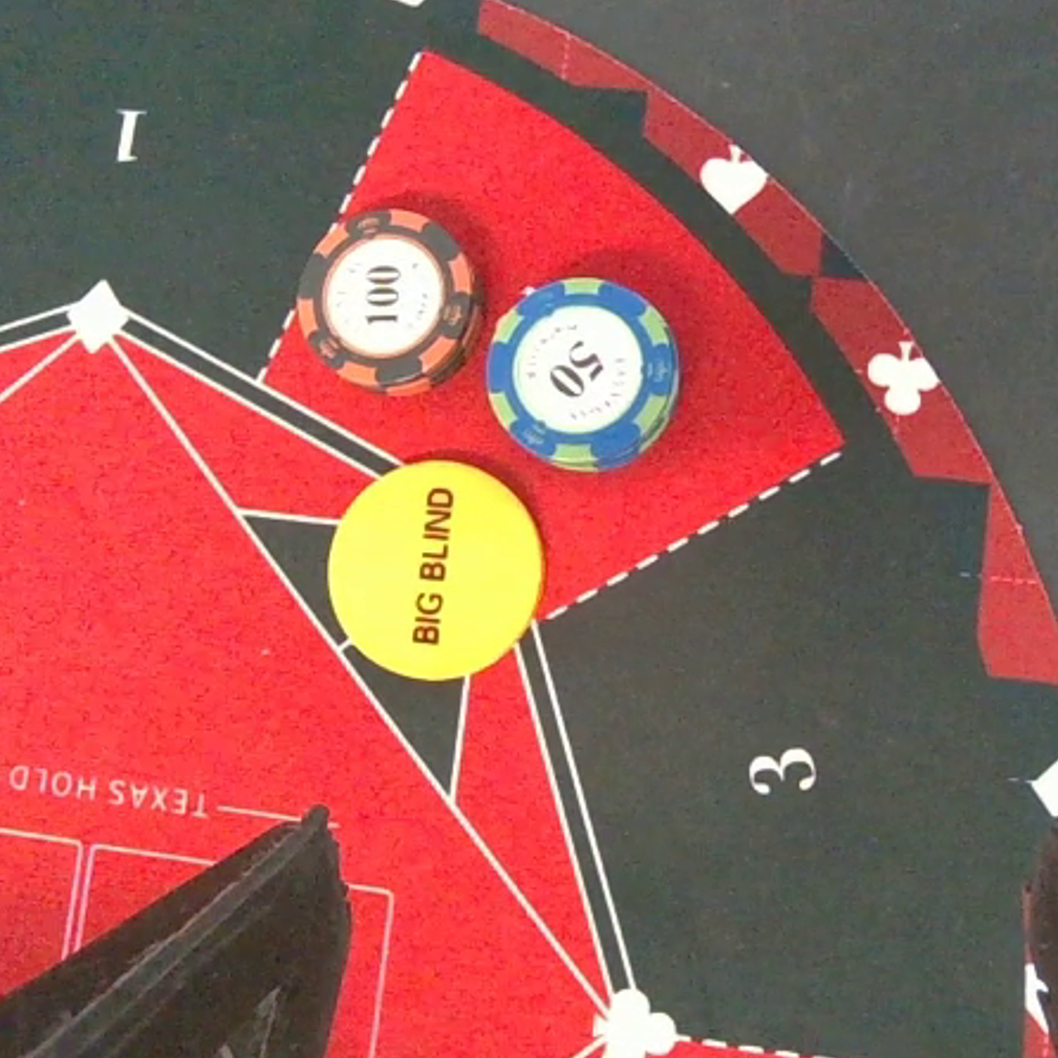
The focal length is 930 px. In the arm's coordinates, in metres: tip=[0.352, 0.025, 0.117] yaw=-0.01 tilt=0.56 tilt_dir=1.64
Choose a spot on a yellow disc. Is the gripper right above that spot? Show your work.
Yellow disc: pixel (435, 568)
Going straight down, the gripper lands at: (709, 752)
Offset right in the image ≈ -0.059 m
Offset up in the image ≈ 0.040 m
Image right, in the arm's axes = (cos(yaw), sin(yaw)) = (cos(-0.01), sin(-0.01)) = (1.000, -0.010)
Image up, in the arm's axes = (-sin(yaw), cos(yaw)) = (0.010, 1.000)
Move = offset right × image right + offset up × image up = -0.059 × (1.000, -0.010) + 0.040 × (0.010, 1.000) = (-0.059, 0.041) m
New position = tip + move = (0.352, 0.025) + (-0.059, 0.041) = (0.293, 0.066) m
Distance to move = √((-0.059)² + 0.041²) = 0.072 m
Lined up (within 0.02 m)? 0.072 ≥ 0.02, so no
